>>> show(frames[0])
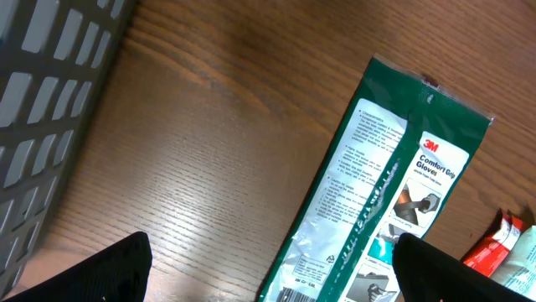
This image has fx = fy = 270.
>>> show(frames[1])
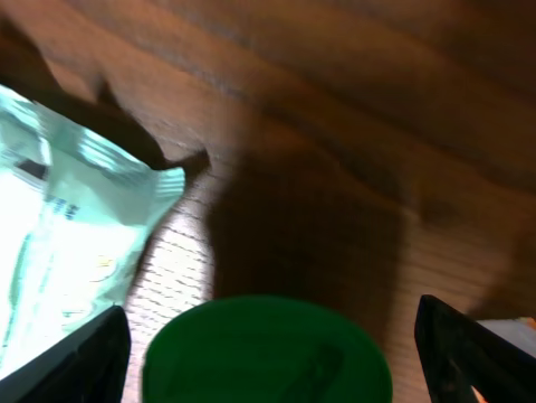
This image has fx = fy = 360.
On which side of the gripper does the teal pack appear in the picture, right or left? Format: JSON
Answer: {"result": "left"}
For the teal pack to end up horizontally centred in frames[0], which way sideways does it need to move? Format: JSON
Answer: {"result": "left"}
